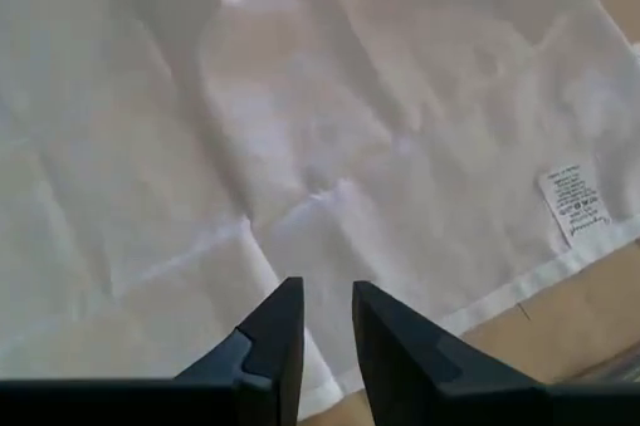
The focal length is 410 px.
The estimated width of the small white tag @ (570, 189) is 2.7 centimeters.
In the real world, the longest dimension of the small white tag @ (570, 189) is about 4.3 centimeters.
Measured from the camera, the small white tag @ (570, 189) is 23.3 centimeters away.
